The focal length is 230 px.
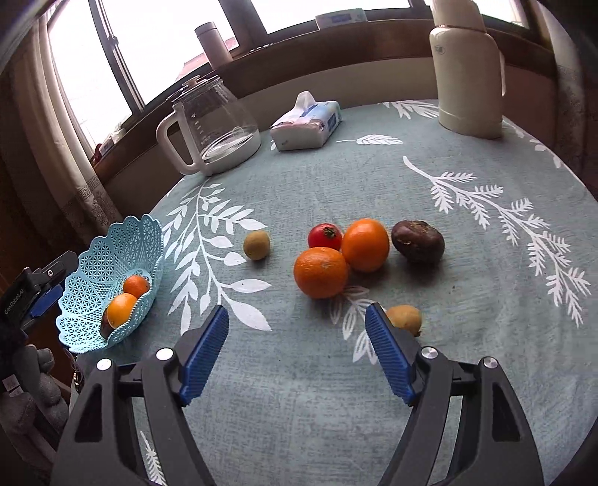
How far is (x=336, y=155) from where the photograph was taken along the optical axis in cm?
30.4

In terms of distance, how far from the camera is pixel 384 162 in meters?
0.260

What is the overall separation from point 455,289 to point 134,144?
3.152 ft

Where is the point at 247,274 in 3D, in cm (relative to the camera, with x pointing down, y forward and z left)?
(2.7, 21.4, 4.6)

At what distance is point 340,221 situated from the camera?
0.722 feet

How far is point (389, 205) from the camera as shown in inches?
8.37

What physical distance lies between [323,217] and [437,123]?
30.5cm

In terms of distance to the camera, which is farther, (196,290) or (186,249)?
(186,249)

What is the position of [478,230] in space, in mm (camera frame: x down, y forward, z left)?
(-14, 155, -158)

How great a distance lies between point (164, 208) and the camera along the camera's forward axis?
0.393 m

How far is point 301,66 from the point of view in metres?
0.454

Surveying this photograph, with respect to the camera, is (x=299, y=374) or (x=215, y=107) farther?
(x=215, y=107)

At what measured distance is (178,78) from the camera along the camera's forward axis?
1.988 feet

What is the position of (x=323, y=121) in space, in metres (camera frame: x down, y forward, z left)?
(-0.208, 0.342, -0.044)

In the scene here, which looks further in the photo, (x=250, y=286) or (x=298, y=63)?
(x=298, y=63)

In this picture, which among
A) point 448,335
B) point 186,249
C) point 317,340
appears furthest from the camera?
point 186,249

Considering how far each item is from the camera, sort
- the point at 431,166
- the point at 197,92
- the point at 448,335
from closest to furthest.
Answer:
the point at 448,335
the point at 431,166
the point at 197,92

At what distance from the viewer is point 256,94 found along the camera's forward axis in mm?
521

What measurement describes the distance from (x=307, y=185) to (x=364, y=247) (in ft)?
0.486

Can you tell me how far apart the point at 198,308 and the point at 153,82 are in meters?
0.944

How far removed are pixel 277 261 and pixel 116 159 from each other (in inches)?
36.83

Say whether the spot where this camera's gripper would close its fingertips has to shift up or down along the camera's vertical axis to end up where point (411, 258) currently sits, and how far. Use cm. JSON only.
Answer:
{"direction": "up", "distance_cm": 2.8}

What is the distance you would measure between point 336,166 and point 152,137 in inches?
27.57

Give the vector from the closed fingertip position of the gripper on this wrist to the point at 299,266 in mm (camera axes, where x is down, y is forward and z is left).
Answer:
(-23, 29, -1)

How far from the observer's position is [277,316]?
173 mm

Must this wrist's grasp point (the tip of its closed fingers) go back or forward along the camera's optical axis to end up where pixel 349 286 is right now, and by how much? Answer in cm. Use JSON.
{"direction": "forward", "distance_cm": 4.1}

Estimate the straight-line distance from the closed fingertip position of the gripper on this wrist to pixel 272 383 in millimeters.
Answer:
59
